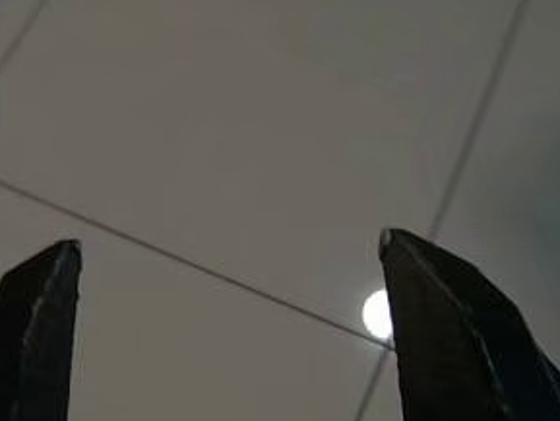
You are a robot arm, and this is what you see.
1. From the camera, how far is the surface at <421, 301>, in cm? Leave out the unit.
10.1
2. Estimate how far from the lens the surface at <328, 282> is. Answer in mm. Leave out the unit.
801
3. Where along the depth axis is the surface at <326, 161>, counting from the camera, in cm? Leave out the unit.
85.0
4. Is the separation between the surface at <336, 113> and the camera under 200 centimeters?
Yes.
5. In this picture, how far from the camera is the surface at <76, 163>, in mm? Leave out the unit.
869
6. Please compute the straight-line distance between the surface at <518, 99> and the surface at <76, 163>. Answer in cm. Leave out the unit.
47.6
